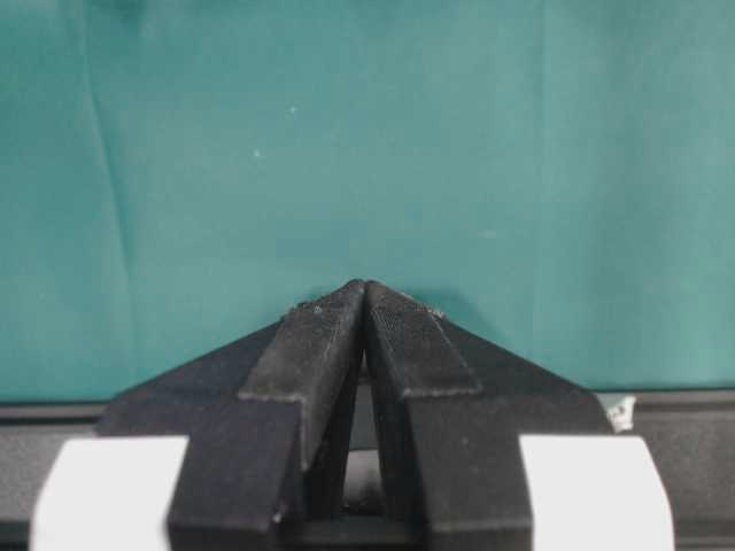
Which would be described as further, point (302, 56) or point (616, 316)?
point (616, 316)

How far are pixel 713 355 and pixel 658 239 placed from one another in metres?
0.08

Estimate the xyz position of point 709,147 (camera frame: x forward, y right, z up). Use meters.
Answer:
(0.376, 0.184, 0.064)

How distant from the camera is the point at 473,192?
38.6 cm

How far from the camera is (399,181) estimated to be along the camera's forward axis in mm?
385

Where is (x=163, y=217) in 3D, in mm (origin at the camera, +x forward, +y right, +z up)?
(393, -103, 29)

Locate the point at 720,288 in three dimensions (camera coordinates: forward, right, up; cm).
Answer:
(39.9, 20.1, -1.0)

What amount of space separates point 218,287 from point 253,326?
29 millimetres

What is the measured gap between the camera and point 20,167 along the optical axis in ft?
1.27

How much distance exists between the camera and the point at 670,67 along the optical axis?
1.197 feet

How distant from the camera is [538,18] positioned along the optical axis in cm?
35.9

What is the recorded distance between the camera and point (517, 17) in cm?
35.9

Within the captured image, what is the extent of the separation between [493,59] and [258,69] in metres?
0.12

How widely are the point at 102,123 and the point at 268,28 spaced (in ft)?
0.33

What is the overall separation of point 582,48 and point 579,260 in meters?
0.11

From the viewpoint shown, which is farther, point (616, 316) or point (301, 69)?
point (616, 316)

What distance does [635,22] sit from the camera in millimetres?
359

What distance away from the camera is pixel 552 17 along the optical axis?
14.14 inches

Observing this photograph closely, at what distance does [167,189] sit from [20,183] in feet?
0.26

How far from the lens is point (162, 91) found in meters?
0.37
